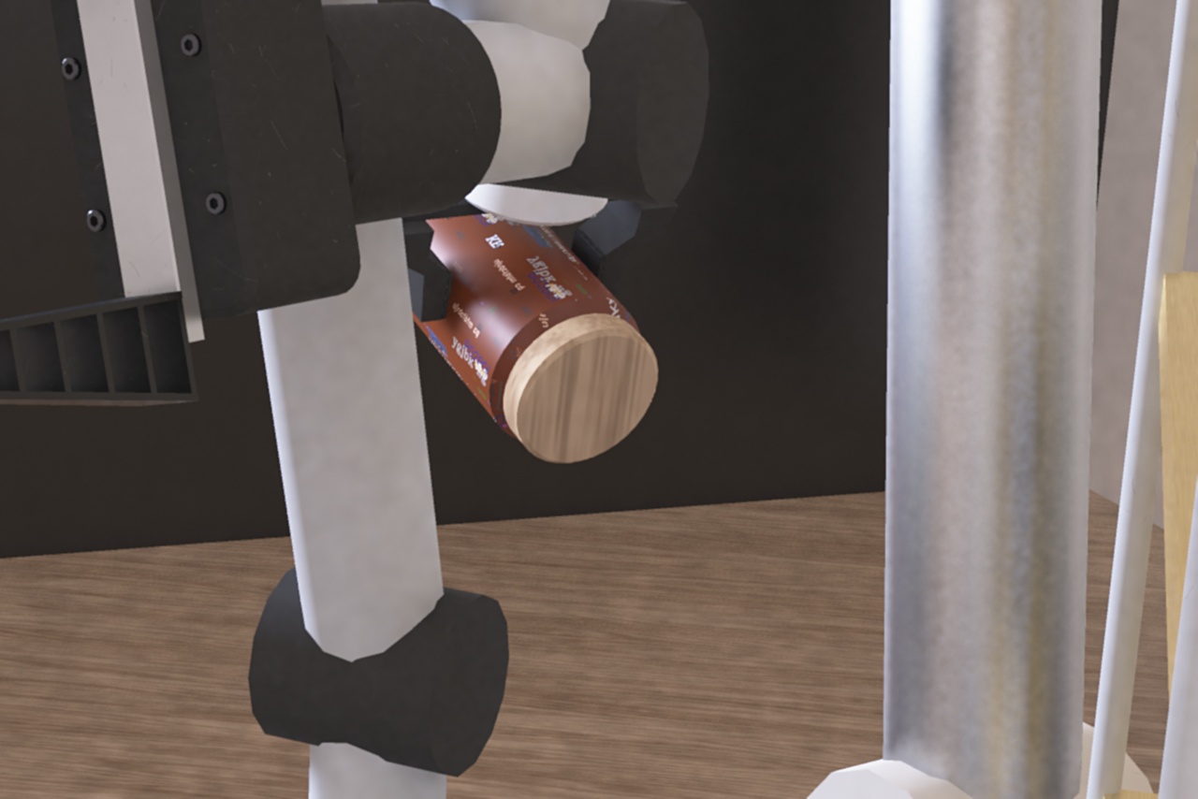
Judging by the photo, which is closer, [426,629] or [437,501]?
[426,629]

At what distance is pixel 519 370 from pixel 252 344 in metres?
3.130

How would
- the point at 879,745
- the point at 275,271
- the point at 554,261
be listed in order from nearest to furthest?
the point at 275,271 → the point at 554,261 → the point at 879,745

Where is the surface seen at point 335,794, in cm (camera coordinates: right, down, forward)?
(-8.0, 11.9, 70.7)

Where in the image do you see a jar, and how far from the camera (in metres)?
(539,339), 0.889 metres

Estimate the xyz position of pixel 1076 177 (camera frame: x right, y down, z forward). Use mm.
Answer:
(141, -65, 690)

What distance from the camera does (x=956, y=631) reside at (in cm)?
71.0

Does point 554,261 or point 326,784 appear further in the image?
point 554,261

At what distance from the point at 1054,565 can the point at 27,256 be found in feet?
10.729

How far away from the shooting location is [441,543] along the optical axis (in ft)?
13.428

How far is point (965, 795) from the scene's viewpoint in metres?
0.717

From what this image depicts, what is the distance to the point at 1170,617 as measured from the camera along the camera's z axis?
0.401m

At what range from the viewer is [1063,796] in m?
0.725

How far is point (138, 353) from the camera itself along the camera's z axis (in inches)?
19.58

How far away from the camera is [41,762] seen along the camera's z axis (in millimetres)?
3139

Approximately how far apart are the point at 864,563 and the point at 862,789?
3397mm

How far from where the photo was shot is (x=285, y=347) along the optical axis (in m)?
0.640

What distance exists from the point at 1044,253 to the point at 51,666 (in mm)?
2963
